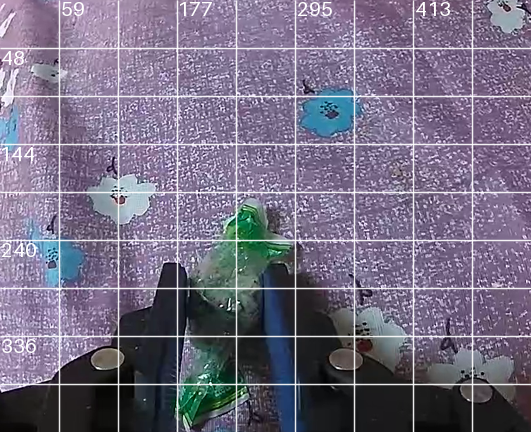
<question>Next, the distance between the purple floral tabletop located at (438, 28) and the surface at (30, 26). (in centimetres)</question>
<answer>I get 25.3cm.</answer>
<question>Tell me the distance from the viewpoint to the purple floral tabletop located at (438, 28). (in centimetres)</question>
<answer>Roughly 15.8cm from the viewpoint.</answer>
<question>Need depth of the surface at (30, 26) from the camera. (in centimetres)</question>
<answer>Estimated at 24.2cm.</answer>
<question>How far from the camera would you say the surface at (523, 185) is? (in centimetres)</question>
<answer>About 12.2cm.</answer>
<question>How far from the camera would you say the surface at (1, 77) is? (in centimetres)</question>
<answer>Looks like 22.7cm.</answer>
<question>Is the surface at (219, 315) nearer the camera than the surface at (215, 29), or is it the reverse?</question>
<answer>Closer: the surface at (219, 315)</answer>
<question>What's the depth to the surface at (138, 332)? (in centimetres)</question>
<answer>I'd say 9.2cm.</answer>
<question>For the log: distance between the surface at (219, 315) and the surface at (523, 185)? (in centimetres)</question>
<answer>I get 10.5cm.</answer>
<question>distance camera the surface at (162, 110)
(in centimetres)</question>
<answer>Close to 17.8cm.</answer>
